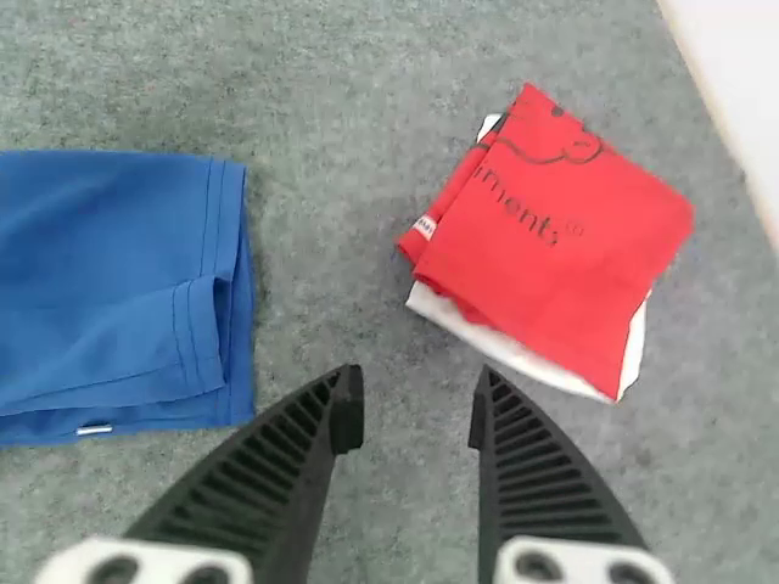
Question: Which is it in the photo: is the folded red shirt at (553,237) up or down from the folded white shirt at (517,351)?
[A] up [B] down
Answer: A

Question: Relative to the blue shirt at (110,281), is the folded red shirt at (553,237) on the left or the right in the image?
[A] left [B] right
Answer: B

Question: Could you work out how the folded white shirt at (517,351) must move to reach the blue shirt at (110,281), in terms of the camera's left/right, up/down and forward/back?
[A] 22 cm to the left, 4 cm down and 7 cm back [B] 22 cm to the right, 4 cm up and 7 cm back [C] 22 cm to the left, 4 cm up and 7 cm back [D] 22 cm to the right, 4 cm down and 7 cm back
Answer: C

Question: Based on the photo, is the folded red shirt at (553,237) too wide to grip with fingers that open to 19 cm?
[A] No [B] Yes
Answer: A

